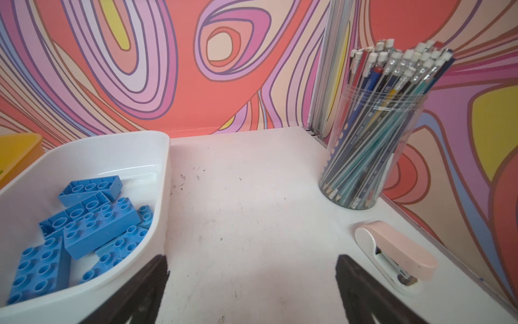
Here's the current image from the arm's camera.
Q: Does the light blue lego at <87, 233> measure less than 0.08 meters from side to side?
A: yes
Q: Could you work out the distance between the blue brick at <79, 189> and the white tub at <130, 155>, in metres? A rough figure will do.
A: I'd say 0.08 meters.
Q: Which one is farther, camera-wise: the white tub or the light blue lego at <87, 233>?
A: It's the white tub.
